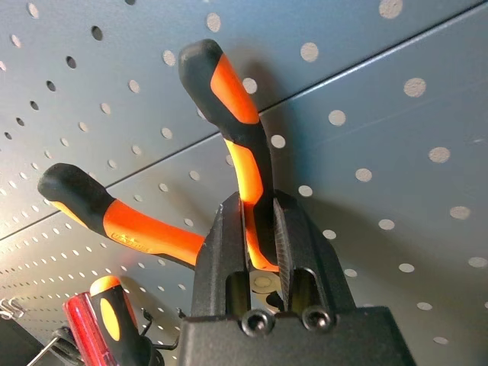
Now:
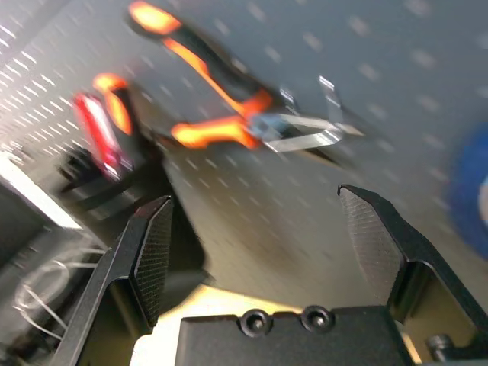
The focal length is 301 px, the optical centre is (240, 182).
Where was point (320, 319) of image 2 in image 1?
on the gripper
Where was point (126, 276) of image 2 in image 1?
on the gripper
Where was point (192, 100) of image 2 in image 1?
[186, 297]
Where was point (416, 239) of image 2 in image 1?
on the gripper
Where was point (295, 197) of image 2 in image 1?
out of view
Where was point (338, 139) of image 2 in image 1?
hidden
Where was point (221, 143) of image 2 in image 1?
hidden
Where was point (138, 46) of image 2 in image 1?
[129, 252]
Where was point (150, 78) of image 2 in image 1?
[142, 275]
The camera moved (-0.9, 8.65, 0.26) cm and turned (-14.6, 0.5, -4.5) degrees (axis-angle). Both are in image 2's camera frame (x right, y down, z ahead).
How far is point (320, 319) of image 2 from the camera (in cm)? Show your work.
Same point in image 1: it moves with the camera, so can't triangulate
Depth ≈ 6.9 cm
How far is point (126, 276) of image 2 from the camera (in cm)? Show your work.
Same point in image 1: it moves with the camera, so can't triangulate
Depth ≈ 8.1 cm
